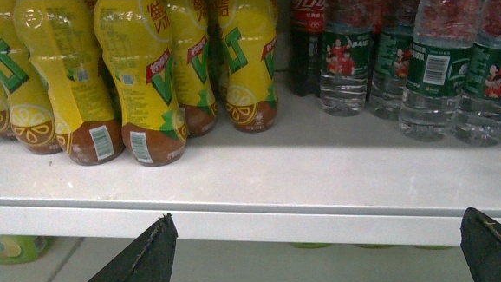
What lateral correction lines the TCP up with the yellow drink bottles? A rough figure will do.
=> left: 14 cm
After going 50 cm forward, am I still short of the yellow drink bottles?
=> no
